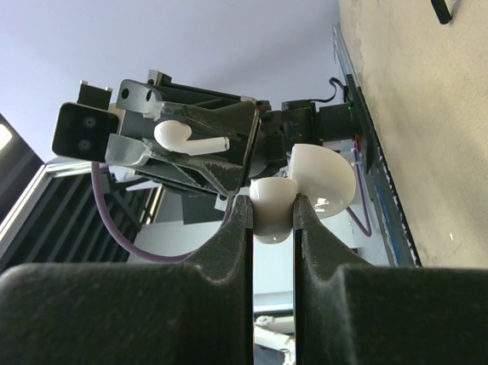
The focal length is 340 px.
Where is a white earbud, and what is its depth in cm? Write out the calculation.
Pixel: (171, 133)
Edge pixels: (154, 129), (222, 152)
Size in the image = √((222 - 154)² + (152 - 129)²) = 72 px
True size ≈ 3.1 cm
Distance = focal length · true size / size in the image = 340 · 3.1 / 72 = 14.6 cm
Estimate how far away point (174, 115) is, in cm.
14.5
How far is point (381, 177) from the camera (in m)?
0.448
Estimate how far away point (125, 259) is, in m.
0.078
